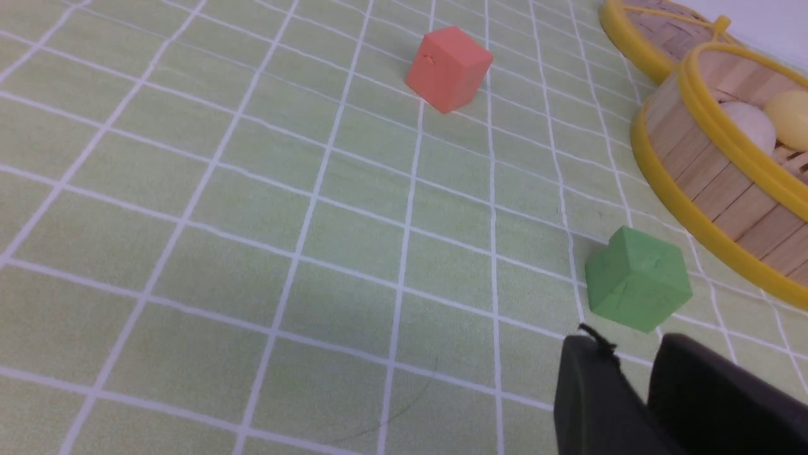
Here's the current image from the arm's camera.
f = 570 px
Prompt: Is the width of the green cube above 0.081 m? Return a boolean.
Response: false

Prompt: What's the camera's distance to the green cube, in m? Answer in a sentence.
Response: In camera coordinates, the green cube has a depth of 0.277 m.

